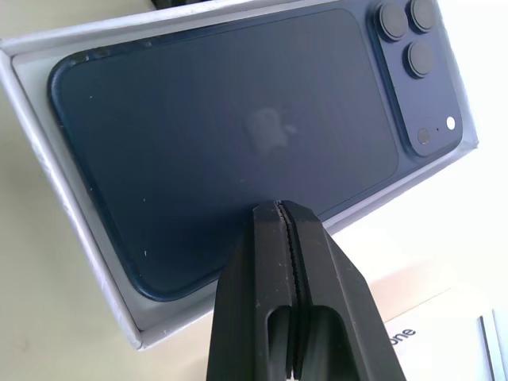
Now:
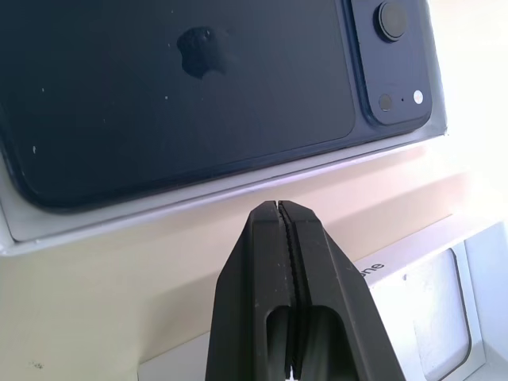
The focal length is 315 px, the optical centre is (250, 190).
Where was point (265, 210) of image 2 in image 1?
on the gripper
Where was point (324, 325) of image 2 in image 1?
on the gripper
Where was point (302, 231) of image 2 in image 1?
on the gripper
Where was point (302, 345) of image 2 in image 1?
on the gripper
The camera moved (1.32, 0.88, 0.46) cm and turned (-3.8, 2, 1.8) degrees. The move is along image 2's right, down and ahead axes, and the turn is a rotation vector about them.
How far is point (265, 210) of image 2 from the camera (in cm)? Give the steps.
Match in image 1: it moves with the camera, so can't triangulate
Depth ≈ 8.4 cm
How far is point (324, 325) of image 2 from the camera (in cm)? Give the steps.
Match in image 1: it moves with the camera, so can't triangulate
Depth ≈ 5.8 cm
